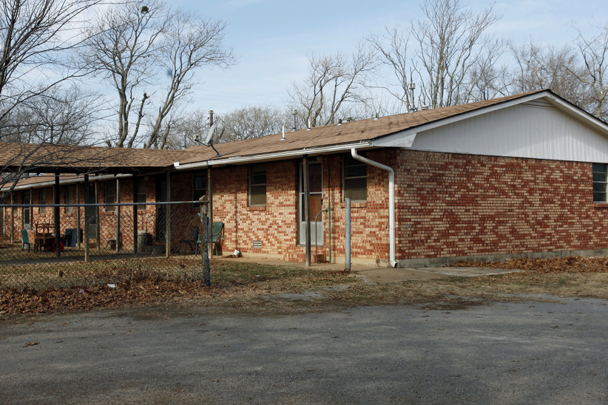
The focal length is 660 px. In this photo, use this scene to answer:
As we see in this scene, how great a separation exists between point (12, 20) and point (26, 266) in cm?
457

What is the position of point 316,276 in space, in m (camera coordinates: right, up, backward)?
(0.24, -1.47, -13.05)

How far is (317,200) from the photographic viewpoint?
54.2ft

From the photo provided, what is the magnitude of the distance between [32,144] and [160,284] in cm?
846

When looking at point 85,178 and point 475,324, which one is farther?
point 85,178

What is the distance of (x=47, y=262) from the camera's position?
440 inches

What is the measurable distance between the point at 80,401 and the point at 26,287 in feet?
19.3

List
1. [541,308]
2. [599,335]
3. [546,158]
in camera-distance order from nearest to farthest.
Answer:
[599,335] < [541,308] < [546,158]

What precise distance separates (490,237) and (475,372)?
10.9m

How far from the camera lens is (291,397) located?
16.2 ft

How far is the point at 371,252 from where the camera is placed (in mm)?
14821

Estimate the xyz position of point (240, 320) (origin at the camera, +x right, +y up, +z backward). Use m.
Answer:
(-0.80, -1.49, -8.35)

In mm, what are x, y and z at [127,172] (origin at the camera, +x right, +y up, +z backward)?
(-5431, 925, -20384)

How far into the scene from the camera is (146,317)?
859 cm

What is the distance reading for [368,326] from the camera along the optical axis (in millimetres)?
7890

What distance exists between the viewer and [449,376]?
5494 mm

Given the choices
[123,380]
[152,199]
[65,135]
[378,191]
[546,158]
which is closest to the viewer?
[123,380]

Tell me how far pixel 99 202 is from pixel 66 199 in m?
3.32

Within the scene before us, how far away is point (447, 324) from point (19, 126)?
6.45 m

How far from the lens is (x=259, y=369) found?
5753 mm

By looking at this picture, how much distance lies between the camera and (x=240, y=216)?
1895 cm

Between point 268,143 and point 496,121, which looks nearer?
point 496,121

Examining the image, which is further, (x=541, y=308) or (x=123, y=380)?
(x=541, y=308)
